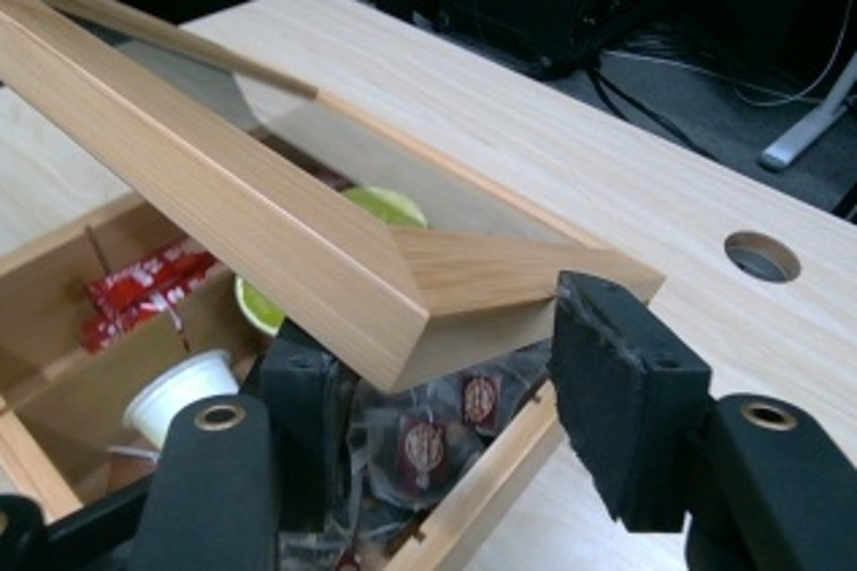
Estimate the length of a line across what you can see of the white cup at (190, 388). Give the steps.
Physical size ≈ 4.5 cm
Edges: (137, 428), (228, 361)
Apparent size = √((228 - 137)² + (428 - 361)²) = 113 px
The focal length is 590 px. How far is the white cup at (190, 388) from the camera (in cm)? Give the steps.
Depth = focal length × physical size / apparent size = 590 × 4.5 / 113 = 23.5 cm
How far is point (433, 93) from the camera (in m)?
0.519
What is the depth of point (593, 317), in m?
0.085
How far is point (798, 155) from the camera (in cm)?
158.1
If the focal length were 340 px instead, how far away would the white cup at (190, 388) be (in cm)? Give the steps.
Depth = focal length × physical size / apparent size = 340 × 4.5 / 113 = 13.5 cm
